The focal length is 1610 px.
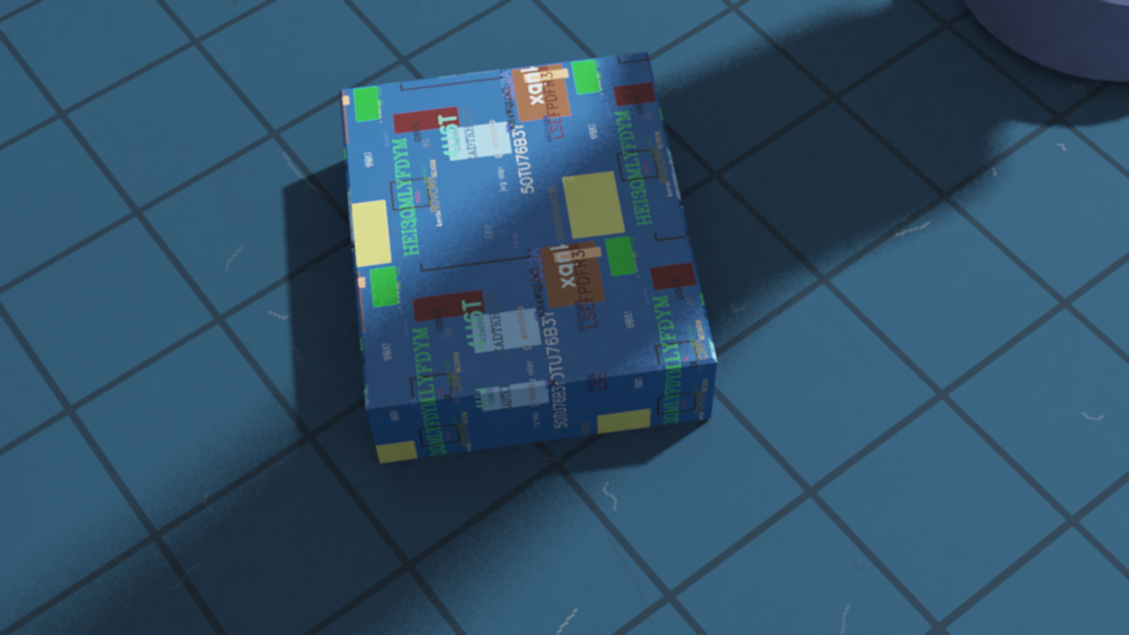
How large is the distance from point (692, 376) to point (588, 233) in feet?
0.134

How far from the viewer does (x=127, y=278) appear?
15.29 inches

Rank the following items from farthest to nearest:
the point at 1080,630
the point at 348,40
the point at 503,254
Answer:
the point at 348,40, the point at 503,254, the point at 1080,630

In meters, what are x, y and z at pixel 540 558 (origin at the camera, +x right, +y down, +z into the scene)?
(-0.005, 0.052, 0.346)

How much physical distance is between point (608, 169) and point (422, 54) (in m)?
0.081

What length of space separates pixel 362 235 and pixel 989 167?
0.514ft

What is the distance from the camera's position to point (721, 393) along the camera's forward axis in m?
0.367

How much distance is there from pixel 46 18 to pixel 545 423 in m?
0.189

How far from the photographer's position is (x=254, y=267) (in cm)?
38.9

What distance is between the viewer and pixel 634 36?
426 mm

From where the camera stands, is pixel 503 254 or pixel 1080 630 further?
pixel 503 254

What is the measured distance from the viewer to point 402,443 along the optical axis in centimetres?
35.2

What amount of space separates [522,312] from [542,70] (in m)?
0.069

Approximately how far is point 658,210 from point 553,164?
2.7 centimetres

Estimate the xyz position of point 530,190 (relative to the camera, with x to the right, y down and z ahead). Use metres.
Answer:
(-0.008, -0.029, 0.367)

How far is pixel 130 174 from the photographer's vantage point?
0.405 metres

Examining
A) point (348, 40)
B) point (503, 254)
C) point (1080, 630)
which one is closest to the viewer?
point (1080, 630)

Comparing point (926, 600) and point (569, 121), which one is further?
point (569, 121)

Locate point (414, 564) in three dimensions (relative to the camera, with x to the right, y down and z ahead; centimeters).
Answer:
(-3.2, 5.3, 34.7)

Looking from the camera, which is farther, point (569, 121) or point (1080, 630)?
point (569, 121)

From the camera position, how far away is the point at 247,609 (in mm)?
342

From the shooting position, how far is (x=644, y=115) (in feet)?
1.238

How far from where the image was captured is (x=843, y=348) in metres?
0.373
